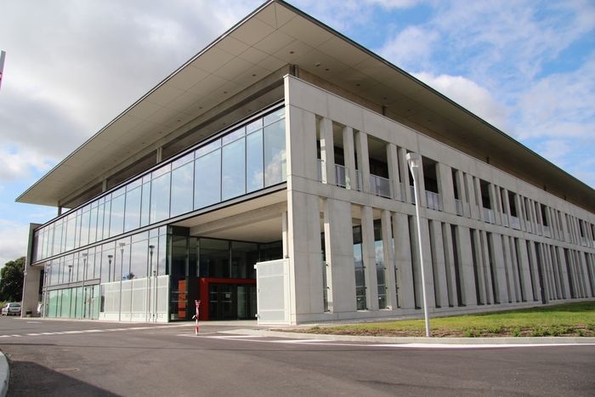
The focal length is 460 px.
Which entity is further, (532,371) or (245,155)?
(245,155)

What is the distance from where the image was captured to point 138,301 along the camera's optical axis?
1266 inches

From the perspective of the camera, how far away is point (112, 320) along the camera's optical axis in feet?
116

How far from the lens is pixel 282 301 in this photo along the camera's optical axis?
20.9m

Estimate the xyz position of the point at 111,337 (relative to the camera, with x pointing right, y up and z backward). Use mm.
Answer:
(-6810, -5111, -17016)

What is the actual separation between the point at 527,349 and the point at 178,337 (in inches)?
440

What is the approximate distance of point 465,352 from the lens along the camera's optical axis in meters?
9.82

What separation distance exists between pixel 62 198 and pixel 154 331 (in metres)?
43.0

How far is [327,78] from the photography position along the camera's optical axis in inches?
1083

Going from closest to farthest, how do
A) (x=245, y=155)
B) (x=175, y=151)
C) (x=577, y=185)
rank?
(x=245, y=155) < (x=175, y=151) < (x=577, y=185)

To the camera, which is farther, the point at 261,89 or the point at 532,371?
the point at 261,89

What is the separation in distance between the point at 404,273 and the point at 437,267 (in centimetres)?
363

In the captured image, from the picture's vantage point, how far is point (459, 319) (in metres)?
18.9

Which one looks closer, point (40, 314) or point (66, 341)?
point (66, 341)

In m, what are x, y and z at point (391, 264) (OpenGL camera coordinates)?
(5.05, -3.56, -24.94)

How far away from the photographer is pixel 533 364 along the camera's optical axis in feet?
25.6

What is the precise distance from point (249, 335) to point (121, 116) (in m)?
21.4

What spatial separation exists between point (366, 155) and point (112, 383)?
19.7m

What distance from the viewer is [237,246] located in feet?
110

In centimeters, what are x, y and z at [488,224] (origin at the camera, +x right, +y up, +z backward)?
(1385, -191, -3369)

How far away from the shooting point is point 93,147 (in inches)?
1540

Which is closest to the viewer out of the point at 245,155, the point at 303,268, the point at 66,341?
the point at 66,341

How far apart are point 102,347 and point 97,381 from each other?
6251 mm
